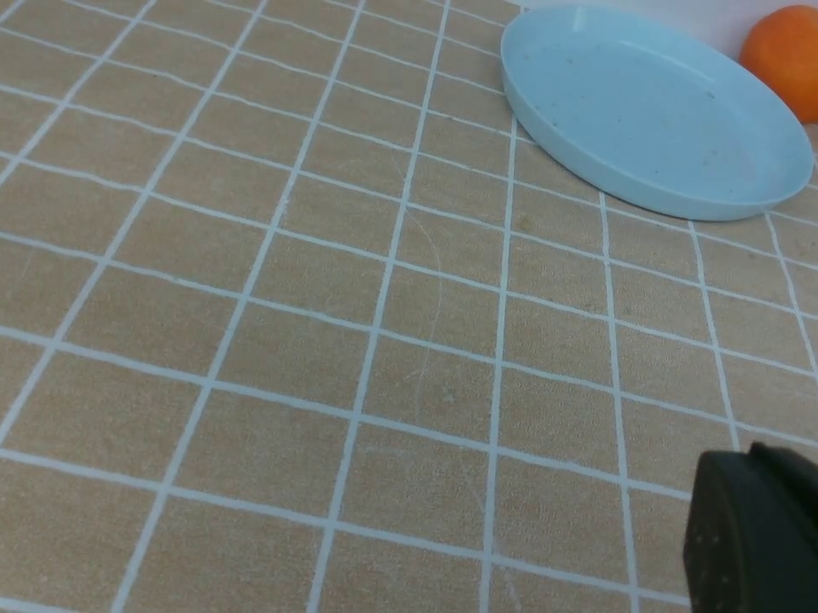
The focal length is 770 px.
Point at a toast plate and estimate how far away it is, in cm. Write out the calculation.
Position in the image: (637, 105)
Opposite edges: (501, 49), (806, 185)
Span in the image = sqrt((806 - 501)^2 + (185 - 49)^2) = 334 px
True span ≈ 18.2 cm
Depth = focal length * true span / span in the image = 770 * 18.2 / 334 = 42.0 cm
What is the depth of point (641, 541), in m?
0.25
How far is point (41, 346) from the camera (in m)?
0.24
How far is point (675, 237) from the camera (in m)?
0.38
